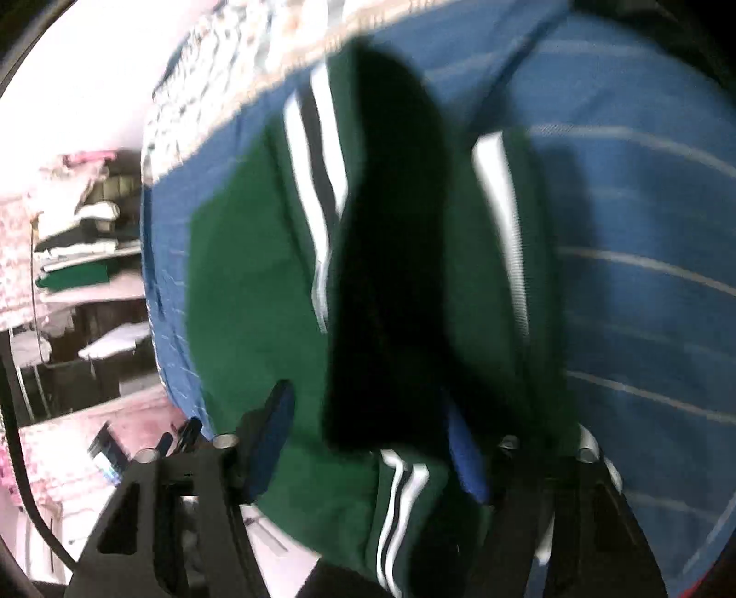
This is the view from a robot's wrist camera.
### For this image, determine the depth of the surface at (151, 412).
Depth: 196.3cm.

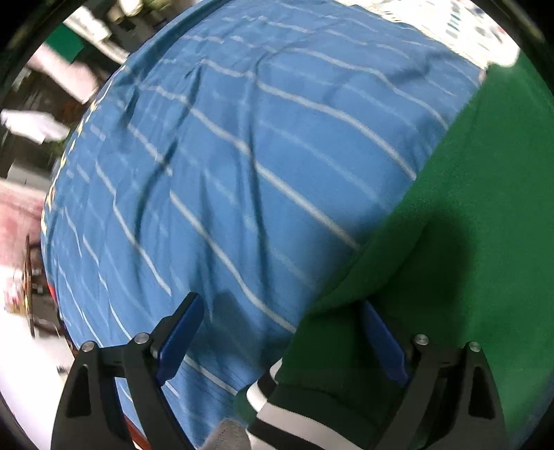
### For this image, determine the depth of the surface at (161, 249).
Depth: 13.6cm.

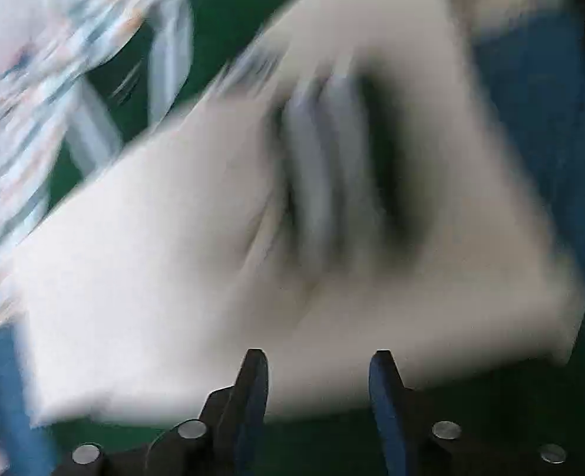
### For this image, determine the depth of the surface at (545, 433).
Depth: 13.7cm.

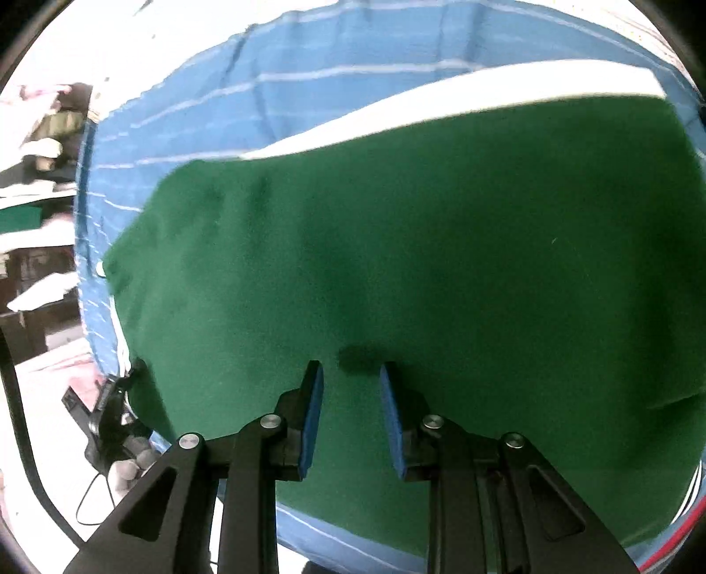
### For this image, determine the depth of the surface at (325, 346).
Depth: 12.9cm.

